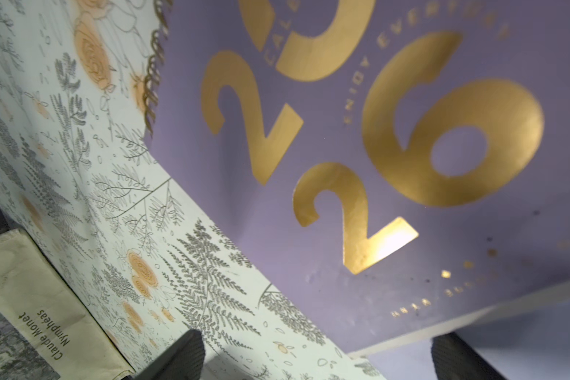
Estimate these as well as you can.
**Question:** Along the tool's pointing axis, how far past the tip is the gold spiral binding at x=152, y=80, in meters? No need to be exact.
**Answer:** Roughly 0.06 m ahead of the tips.

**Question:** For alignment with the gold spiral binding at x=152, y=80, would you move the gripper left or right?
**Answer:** Pretty sure it's left.

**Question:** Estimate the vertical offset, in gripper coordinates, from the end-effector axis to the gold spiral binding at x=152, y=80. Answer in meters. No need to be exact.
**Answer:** Move 0.08 m up.

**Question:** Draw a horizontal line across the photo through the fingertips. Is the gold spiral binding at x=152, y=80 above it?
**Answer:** Yes.

